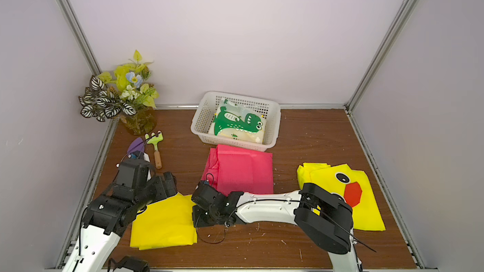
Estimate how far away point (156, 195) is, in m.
0.66
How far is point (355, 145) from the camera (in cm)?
110.6
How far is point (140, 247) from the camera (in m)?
0.81
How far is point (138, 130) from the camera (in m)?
1.12
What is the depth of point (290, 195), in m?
0.54
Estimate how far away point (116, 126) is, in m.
1.19
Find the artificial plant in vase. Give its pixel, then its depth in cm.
(127, 93), 96.7 cm
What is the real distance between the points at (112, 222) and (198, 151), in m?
0.61
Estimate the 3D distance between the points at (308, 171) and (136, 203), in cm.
68.7
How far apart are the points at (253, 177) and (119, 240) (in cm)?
54.8
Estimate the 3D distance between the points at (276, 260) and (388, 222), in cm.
42.9
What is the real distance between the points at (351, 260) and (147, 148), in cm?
83.4
